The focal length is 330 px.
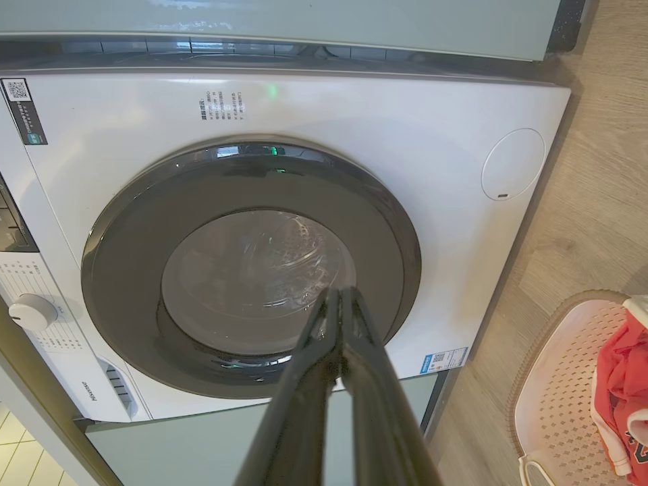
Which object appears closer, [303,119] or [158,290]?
[303,119]

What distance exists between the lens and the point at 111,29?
0.34 meters

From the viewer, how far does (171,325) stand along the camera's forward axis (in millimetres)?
532

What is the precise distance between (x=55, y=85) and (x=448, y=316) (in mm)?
690

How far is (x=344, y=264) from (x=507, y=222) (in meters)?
0.29

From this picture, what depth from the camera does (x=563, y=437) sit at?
0.44m

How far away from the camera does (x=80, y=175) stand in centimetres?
40.3

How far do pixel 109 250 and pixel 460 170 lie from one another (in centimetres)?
49.0

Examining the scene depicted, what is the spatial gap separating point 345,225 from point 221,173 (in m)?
0.18

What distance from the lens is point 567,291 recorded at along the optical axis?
20.33 inches

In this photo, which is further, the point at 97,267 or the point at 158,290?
the point at 158,290

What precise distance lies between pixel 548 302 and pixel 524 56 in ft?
1.30

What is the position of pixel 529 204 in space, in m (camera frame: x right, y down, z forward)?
(0.368, -0.070, 0.579)

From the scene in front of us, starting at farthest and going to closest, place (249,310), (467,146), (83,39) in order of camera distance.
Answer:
(249,310)
(467,146)
(83,39)

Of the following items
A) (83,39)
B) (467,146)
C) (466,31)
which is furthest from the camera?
(467,146)

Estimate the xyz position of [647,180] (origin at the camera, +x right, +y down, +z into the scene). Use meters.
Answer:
(0.408, -0.079, 0.389)

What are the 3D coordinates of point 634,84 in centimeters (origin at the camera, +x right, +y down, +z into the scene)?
(40.0, -20.4, 39.5)

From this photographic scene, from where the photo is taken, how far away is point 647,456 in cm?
34.0

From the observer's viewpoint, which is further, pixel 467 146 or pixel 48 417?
pixel 48 417

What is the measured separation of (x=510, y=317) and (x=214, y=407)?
61.5cm

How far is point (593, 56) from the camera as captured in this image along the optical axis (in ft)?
1.46

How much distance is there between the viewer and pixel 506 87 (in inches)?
17.21

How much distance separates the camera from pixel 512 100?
0.45 m
